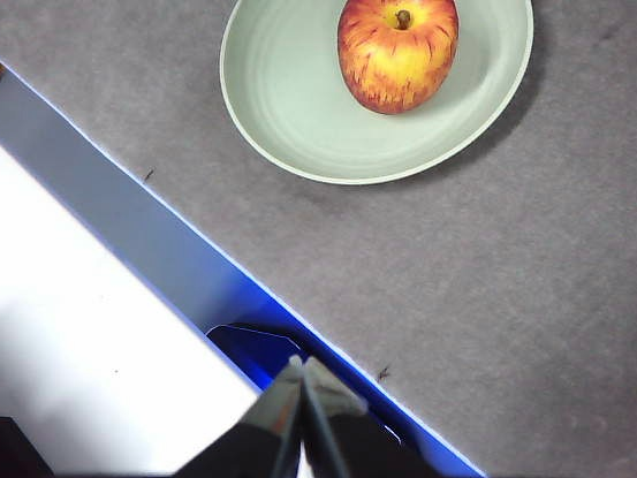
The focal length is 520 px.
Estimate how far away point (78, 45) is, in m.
0.43
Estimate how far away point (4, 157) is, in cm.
42.1
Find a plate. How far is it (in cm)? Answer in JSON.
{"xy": [296, 104], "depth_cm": 36.8}
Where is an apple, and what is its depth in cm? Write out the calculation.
Position in the image: (399, 51)
Endpoints: (339, 57), (454, 57)
Span in the image = 454 − 339 = 115 px
Real span ≈ 6.5 cm
Distance = focal length × real span ÷ span in the image = 520 × 6.5 ÷ 115 = 29.4 cm
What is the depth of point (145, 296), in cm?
35.8
